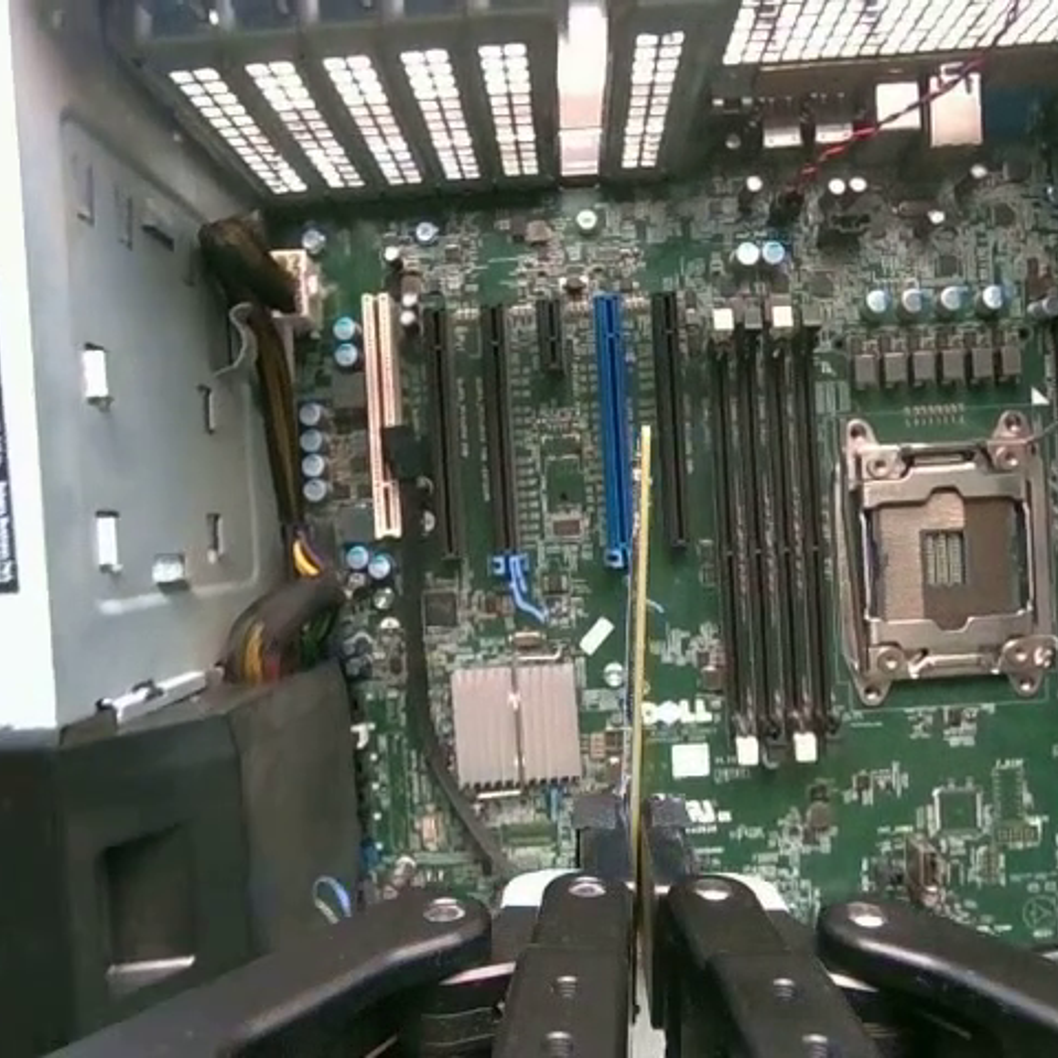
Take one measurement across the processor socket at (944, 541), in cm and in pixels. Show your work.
Physical span ≈ 8.3 cm
Edges: (939, 443), (952, 674)
Apparent span = √((952 − 939)² + (674 − 443)²) = 231 px
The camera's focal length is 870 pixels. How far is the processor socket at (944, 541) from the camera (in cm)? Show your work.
Depth = focal length × physical span / apparent span = 870 × 8.3 / 231 = 31.3 cm
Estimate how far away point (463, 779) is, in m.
0.31
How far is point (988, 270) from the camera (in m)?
0.31
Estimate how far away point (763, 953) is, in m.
0.09
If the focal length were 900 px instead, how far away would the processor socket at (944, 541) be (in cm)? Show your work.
Depth = focal length × physical span / apparent span = 900 × 8.3 / 231 = 32.3 cm
